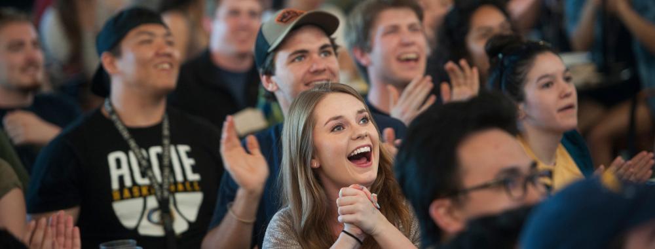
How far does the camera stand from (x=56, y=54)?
1227 centimetres

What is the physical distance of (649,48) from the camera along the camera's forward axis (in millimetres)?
9875

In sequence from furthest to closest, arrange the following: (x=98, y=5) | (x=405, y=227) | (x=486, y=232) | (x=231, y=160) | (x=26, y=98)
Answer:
(x=98, y=5) > (x=26, y=98) > (x=231, y=160) > (x=405, y=227) > (x=486, y=232)

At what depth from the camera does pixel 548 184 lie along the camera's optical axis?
6.41 metres

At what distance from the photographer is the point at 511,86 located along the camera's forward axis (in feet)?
23.3

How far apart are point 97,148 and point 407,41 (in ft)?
5.37

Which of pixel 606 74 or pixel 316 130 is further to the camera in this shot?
pixel 606 74

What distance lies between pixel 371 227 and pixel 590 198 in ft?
6.33

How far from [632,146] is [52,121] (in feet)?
11.7

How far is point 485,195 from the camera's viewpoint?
3936mm

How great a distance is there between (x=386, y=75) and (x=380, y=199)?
2.62 metres

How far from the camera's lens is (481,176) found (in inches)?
156

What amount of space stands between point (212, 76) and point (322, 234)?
5.07 m

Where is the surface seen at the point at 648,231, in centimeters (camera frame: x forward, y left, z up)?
(302, -57, -19)

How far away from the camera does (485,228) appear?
3754mm

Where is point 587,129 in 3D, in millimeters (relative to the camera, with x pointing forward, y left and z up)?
(10391, -1579, -30)

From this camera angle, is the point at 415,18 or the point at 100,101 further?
the point at 100,101

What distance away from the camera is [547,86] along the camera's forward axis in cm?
696

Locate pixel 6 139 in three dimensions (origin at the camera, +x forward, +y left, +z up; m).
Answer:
(7.66, 1.43, -0.07)

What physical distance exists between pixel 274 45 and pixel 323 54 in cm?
22

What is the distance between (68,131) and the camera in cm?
776

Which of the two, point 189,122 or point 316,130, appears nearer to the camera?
point 316,130

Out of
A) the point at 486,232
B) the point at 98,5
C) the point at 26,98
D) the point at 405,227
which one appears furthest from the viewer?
the point at 98,5
